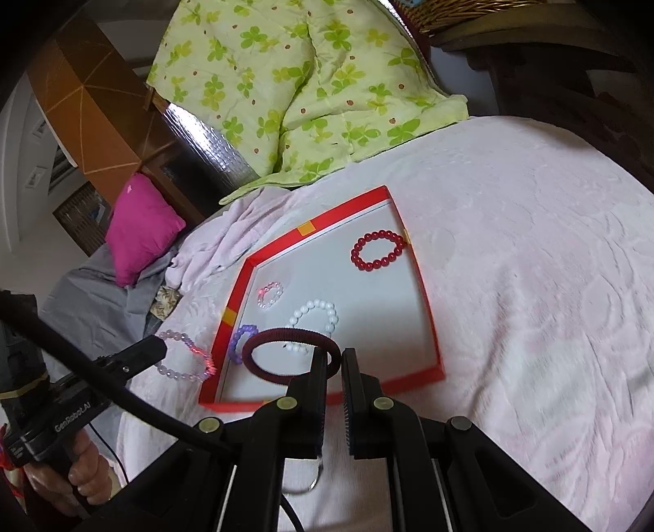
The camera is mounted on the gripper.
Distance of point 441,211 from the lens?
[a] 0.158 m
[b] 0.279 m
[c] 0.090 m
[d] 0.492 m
b
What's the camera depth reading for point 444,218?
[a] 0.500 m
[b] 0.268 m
b
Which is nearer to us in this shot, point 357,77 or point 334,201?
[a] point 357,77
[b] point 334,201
b
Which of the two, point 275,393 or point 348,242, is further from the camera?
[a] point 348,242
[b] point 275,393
a
